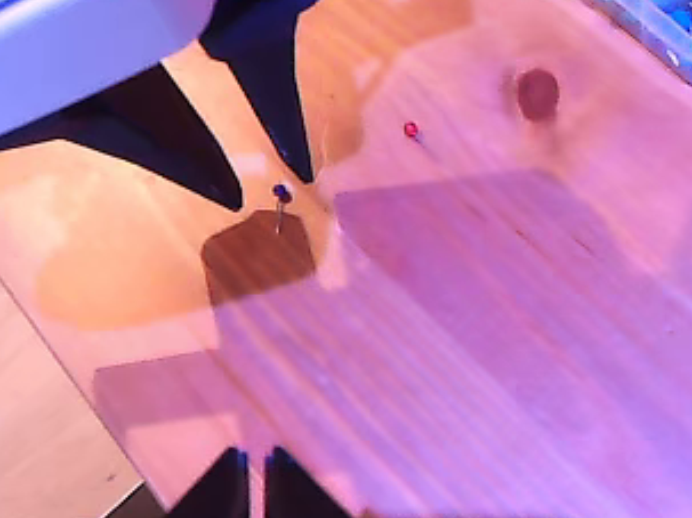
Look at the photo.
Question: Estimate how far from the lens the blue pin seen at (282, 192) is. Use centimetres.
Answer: 29.9 cm

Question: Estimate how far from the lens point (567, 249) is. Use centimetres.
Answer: 27.3 cm

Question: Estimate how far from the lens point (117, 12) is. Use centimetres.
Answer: 13.2 cm

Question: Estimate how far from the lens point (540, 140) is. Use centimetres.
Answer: 28.7 cm

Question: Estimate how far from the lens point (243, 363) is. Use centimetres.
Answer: 28.2 cm

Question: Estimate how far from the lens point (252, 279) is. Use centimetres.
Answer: 29.2 cm

